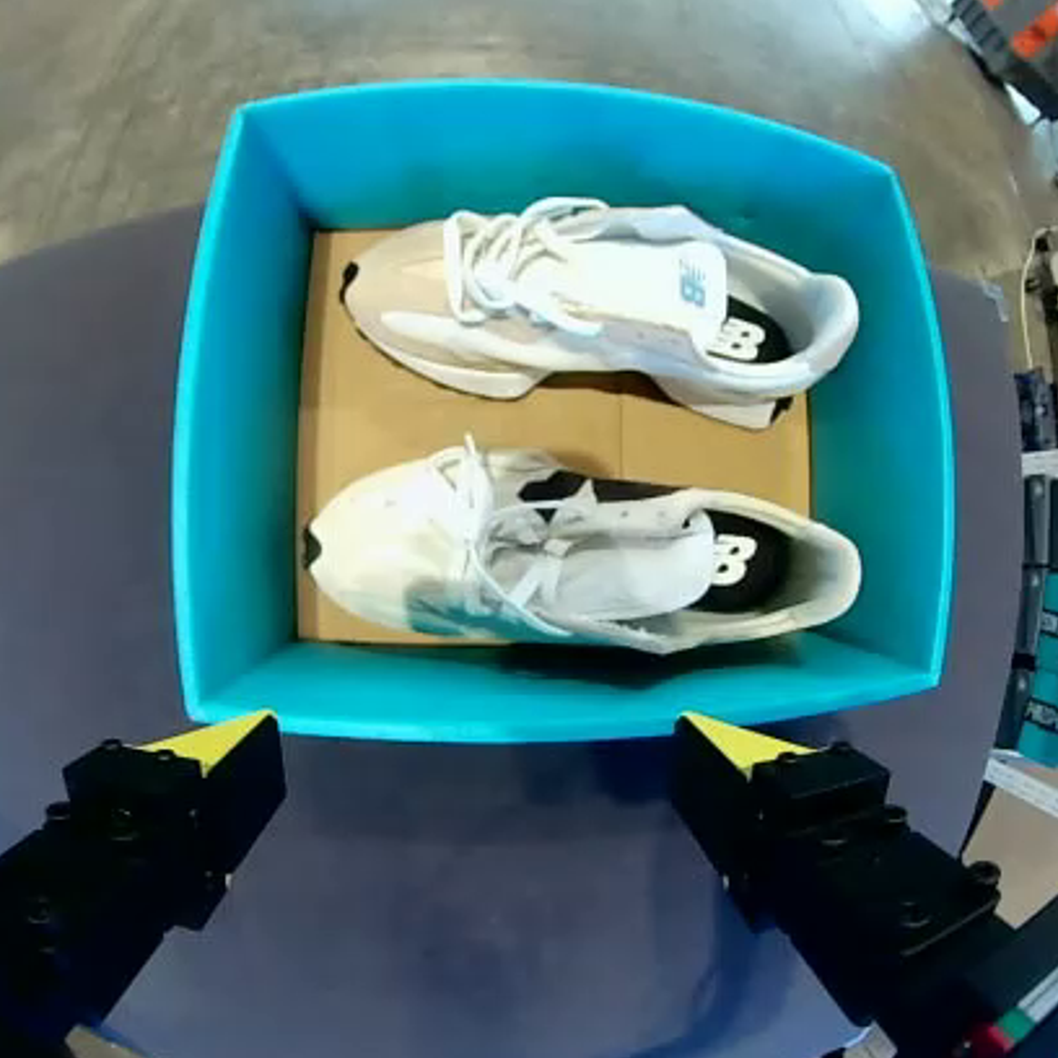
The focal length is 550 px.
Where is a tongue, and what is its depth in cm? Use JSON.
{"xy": [613, 579], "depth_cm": 23.3}
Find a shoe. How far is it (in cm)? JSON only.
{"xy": [486, 302], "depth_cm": 24.3}
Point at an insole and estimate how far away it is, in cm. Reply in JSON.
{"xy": [750, 338], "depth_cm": 29.2}
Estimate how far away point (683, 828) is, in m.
0.346
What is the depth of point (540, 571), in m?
0.244
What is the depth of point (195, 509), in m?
0.206
